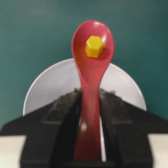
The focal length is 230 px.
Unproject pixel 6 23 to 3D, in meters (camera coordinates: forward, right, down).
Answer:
(0.432, -0.145, -0.113)

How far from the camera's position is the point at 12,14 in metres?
0.445

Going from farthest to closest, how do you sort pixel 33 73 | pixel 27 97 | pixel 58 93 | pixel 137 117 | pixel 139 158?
pixel 33 73 → pixel 58 93 → pixel 27 97 → pixel 137 117 → pixel 139 158

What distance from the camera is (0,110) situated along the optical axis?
1.136ft

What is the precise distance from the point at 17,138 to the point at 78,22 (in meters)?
0.397

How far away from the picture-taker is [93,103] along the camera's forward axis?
5.43 inches

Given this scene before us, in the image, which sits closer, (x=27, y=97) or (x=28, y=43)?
(x=27, y=97)

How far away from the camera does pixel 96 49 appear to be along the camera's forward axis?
0.527 feet

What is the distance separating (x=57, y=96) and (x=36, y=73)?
0.251 feet

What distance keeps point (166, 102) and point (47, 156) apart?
333 millimetres

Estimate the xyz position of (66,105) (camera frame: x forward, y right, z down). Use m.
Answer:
(0.113, -0.008, 0.011)

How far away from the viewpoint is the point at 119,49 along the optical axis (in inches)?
16.56

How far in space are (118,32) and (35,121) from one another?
0.381 metres

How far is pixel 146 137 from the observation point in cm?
7.9

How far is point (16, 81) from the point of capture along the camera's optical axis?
37.3 cm

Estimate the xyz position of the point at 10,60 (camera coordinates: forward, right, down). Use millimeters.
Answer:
(392, -124, -40)

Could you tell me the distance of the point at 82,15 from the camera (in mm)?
456

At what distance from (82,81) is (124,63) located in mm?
267

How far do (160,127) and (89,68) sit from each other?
8.4 cm

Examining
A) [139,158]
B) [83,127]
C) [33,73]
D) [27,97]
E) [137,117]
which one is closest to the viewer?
[139,158]

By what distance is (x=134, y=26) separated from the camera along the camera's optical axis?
0.452 metres

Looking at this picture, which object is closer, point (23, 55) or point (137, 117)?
point (137, 117)

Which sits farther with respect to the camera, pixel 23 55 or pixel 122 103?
pixel 23 55
